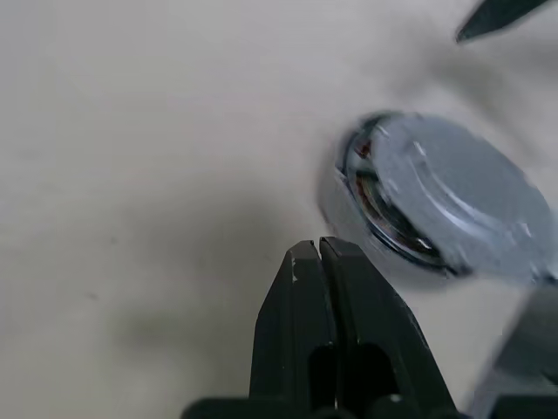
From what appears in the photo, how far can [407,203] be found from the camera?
0.449ft

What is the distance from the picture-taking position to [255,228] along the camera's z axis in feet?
0.508

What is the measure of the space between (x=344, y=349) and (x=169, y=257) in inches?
3.76

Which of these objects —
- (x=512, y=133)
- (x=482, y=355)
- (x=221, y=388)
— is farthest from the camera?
(x=512, y=133)

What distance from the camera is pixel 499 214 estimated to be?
0.136 m

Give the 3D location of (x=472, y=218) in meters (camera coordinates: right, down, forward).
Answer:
(0.075, 0.002, 0.131)

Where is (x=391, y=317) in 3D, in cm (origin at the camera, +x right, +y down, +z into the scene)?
(2.2, 2.0, 6.6)

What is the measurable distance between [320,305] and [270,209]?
0.097 m

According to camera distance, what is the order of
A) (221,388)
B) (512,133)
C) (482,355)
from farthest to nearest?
(512,133)
(482,355)
(221,388)

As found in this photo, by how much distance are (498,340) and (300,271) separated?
5.51 inches

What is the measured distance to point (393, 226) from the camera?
13.6 centimetres

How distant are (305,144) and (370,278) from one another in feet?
0.399

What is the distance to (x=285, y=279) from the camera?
0.077 m

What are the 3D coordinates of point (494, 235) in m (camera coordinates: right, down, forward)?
(0.083, 0.008, 0.131)

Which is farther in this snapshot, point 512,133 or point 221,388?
point 512,133

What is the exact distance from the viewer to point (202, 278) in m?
0.138

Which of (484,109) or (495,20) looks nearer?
(495,20)

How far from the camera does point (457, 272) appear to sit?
0.130 m

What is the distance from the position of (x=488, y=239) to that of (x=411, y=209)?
30 millimetres

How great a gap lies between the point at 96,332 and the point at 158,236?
1.62 inches

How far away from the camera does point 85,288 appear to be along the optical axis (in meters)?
0.126

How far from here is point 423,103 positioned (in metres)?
0.227

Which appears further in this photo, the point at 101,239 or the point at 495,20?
the point at 495,20
